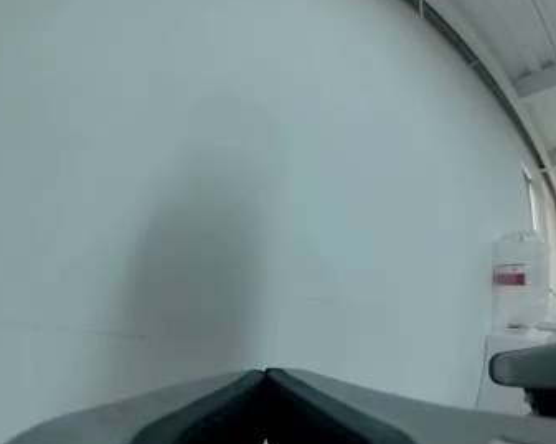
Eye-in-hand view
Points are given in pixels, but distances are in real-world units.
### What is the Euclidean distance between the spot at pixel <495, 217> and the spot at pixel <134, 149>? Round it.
165 cm

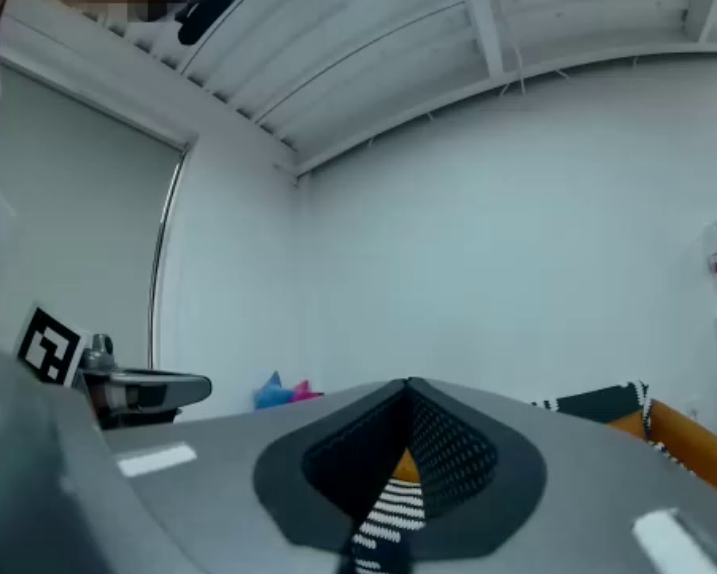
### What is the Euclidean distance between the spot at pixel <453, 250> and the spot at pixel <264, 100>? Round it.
180 cm

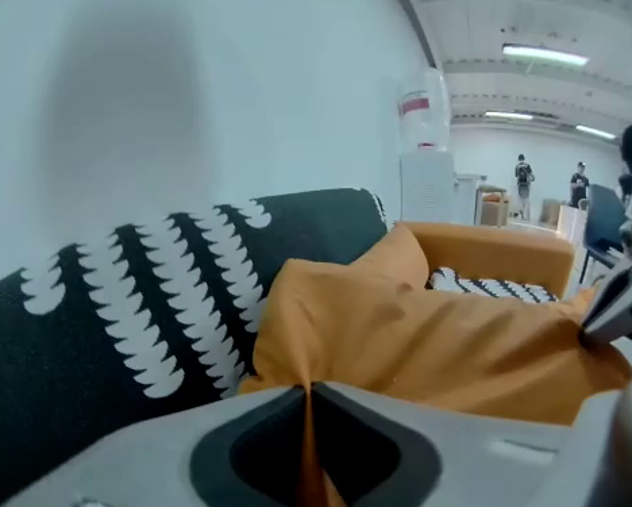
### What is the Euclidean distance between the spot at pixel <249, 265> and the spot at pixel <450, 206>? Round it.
109 cm

